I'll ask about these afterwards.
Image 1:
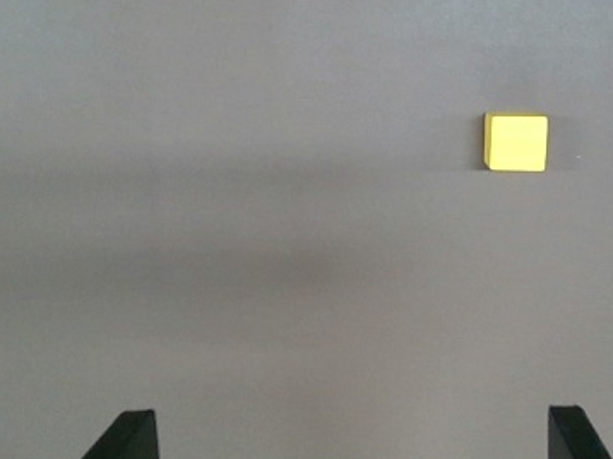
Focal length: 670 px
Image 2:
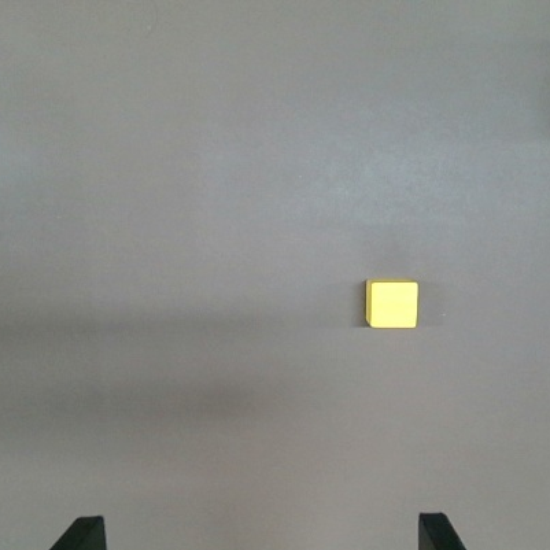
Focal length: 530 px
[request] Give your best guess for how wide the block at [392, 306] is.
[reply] Around 56 mm.
